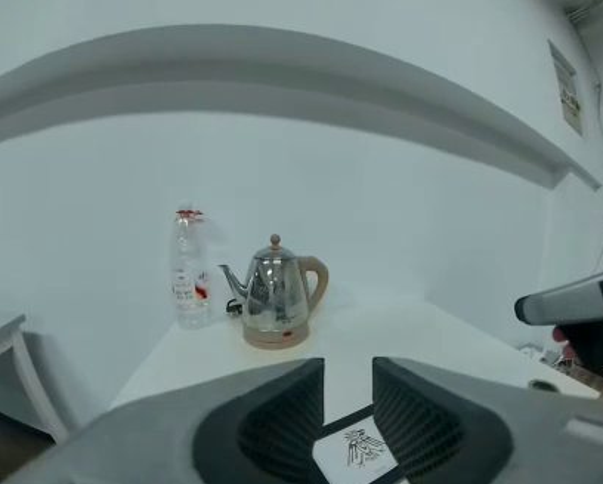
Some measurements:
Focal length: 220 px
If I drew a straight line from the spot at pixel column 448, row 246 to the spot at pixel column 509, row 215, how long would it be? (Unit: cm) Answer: 42.9 centimeters
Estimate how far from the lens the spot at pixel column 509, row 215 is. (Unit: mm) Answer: 748 millimeters
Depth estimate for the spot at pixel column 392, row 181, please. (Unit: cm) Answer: 65.9 centimeters
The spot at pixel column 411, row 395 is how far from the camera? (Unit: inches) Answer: 2.5 inches
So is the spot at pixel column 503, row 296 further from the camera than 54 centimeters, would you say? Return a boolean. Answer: true
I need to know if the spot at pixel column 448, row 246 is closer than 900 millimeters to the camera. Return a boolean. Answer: true
